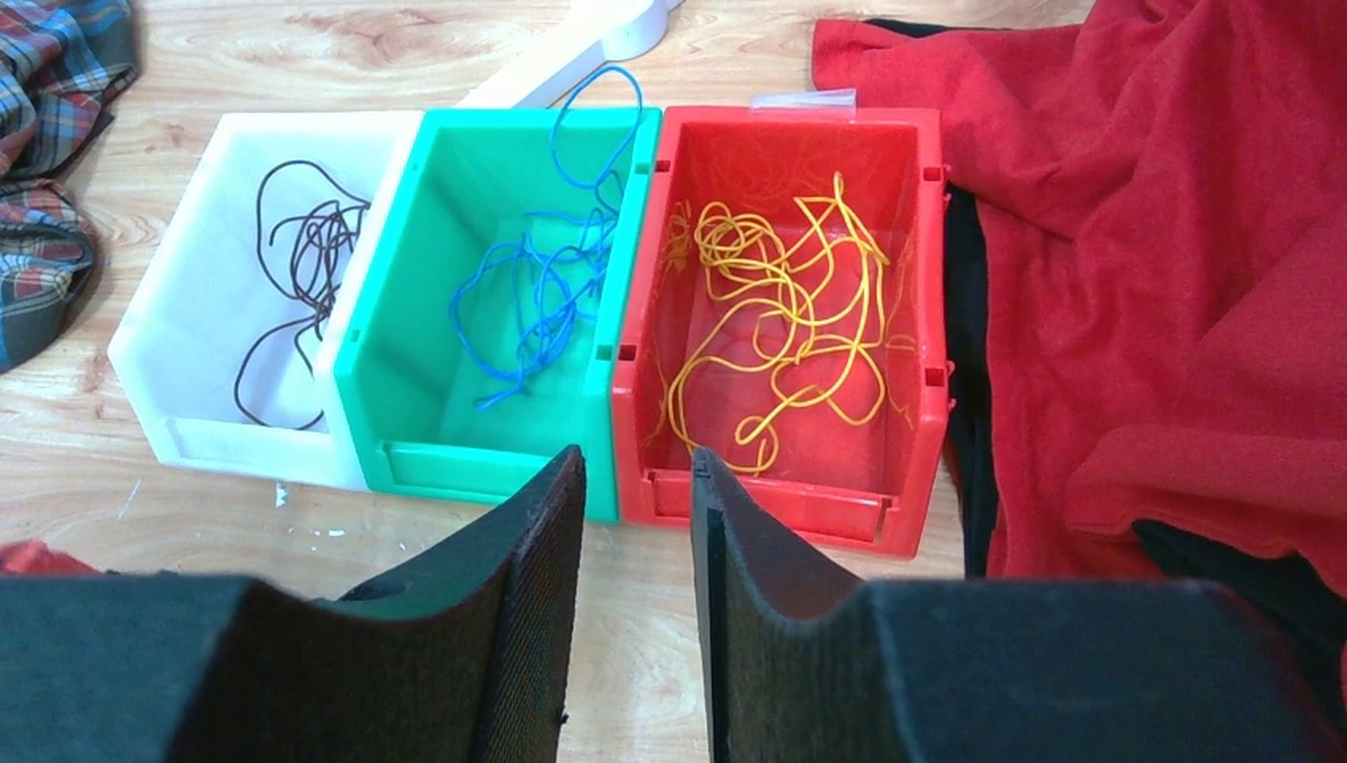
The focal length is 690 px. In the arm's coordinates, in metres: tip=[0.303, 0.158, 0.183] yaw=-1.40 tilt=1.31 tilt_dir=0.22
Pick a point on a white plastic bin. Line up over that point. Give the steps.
White plastic bin: pixel (208, 302)
Where the gripper would land: (720, 582)
Gap right in the picture: about -0.256 m
Gap up in the picture: about 0.136 m
Picture right, in the arm's axes = (cos(yaw), sin(yaw)) = (cos(-1.40), sin(-1.40)) = (0.170, -0.985)
Picture up, in the arm's axes = (-sin(yaw), cos(yaw)) = (0.985, 0.170)
Move = gap right * picture right + gap up * picture up = -0.256 * (0.170, -0.985) + 0.136 * (0.985, 0.170) = (0.090, 0.275) m
Goal = tip + move = (0.303, 0.158) + (0.090, 0.275) = (0.393, 0.433) m
Distance to move = sqrt(0.090^2 + 0.275^2) = 0.289 m
Lined up before the move (within 0.02 m)? 0.289 >= 0.02, so no
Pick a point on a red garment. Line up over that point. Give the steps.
Red garment: pixel (1147, 134)
Where the gripper would land: (720, 582)
Gap right in the picture: about 0.187 m
Gap up in the picture: about 0.163 m
Picture right, in the arm's axes = (cos(yaw), sin(yaw)) = (cos(-1.40), sin(-1.40)) = (0.170, -0.985)
Picture up, in the arm's axes = (-sin(yaw), cos(yaw)) = (0.985, 0.170)
Move = gap right * picture right + gap up * picture up = 0.187 * (0.170, -0.985) + 0.163 * (0.985, 0.170) = (0.192, -0.156) m
Goal = tip + move = (0.303, 0.158) + (0.192, -0.156) = (0.495, 0.002) m
Distance to move = sqrt(0.192^2 + (-0.156)^2) = 0.247 m
Lined up before the move (within 0.02 m)? 0.247 >= 0.02, so no
